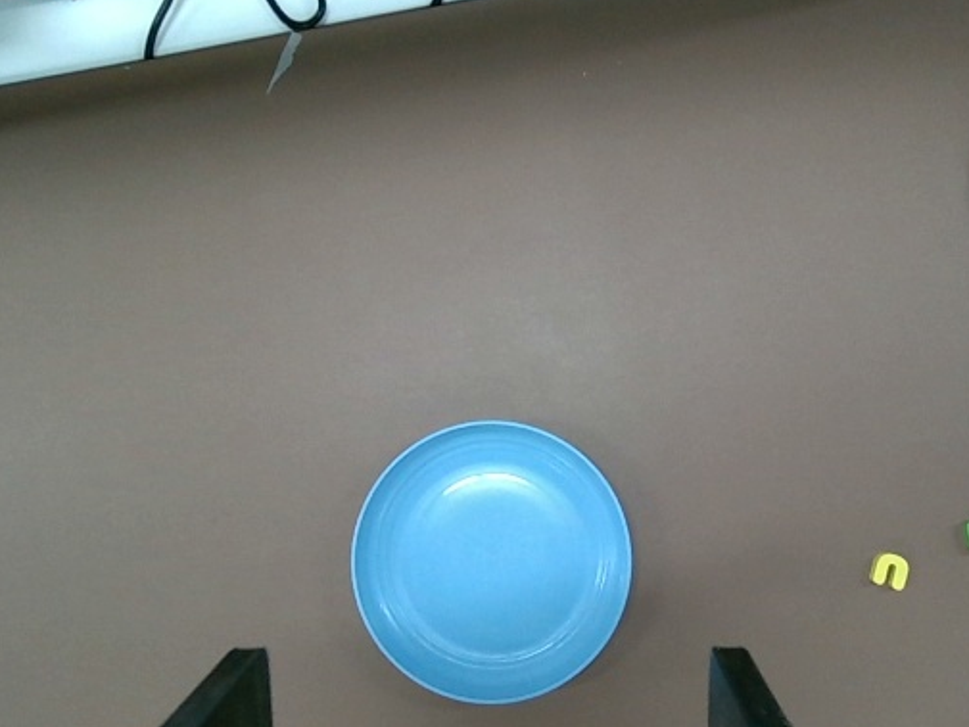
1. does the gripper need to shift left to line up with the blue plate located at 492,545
Yes.
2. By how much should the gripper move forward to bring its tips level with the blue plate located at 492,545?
Approximately 37.0 centimetres.
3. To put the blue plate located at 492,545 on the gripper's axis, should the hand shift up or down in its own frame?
Down.
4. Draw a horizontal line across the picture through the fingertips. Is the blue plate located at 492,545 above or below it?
Above.
